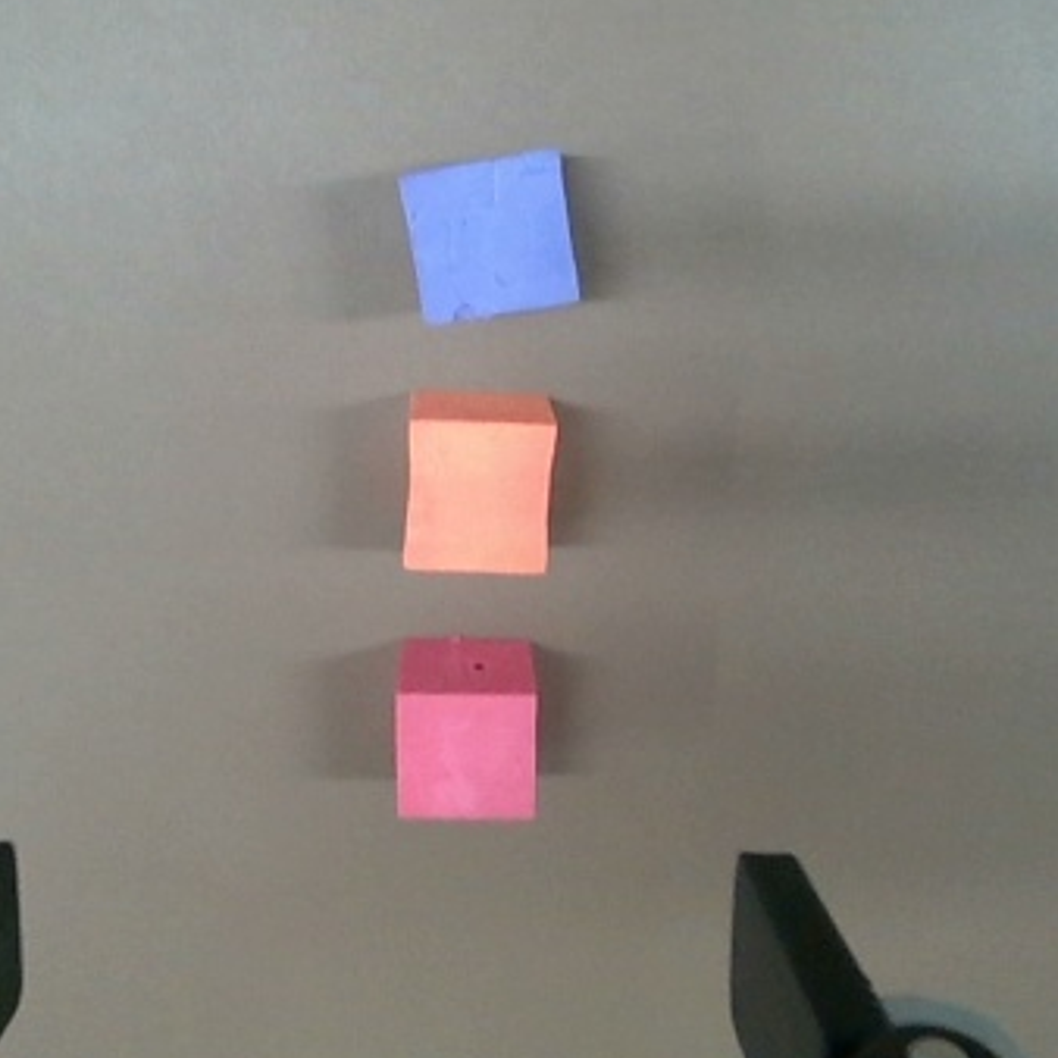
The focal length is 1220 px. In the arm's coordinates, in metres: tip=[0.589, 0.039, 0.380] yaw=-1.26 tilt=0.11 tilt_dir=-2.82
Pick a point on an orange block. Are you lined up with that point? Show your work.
Orange block: at (483, 449)
Spot straight below the gripper: (427, 454)
Offset right in the image ≈ 0.024 m
Offset up in the image ≈ 0.002 m
Image right, in the arm's axes = (cos(yaw), sin(yaw)) = (cos(-1.26), sin(-1.26)) = (0.306, -0.952)
Image up, in the arm's axes = (-sin(yaw), cos(yaw)) = (0.952, 0.306)
Move = offset right × image right + offset up × image up = 0.024 × (0.306, -0.952) + 0.002 × (0.952, 0.306) = (0.009, -0.022) m
Goal = tip + move = (0.589, 0.039) + (0.009, -0.022) = (0.598, 0.017) m
Length of the move = √(0.009² + (-0.022)²) = 0.024 m
Lined up (within 0.02 m)? 0.024 ≥ 0.02, so no
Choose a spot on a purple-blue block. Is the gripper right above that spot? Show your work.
Purple-blue block: at (489, 223)
Spot straight below the gripper: (427, 454)
Offset right in the image ≈ 0.026 m
Offset up in the image ≈ 0.090 m
Image right, in the arm's axes = (cos(yaw), sin(yaw)) = (cos(-1.26), sin(-1.26)) = (0.306, -0.952)
Image up, in the arm's axes = (-sin(yaw), cos(yaw)) = (0.952, 0.306)
Move = offset right × image right + offset up × image up = 0.026 × (0.306, -0.952) + 0.090 × (0.952, 0.306) = (0.094, 0.003) m
Goal = tip + move = (0.589, 0.039) + (0.094, 0.003) = (0.683, 0.042) m
Length of the move = √(0.094² + 0.003²) = 0.094 m
Lined up (within 0.02 m)? 0.094 ≥ 0.02, so no
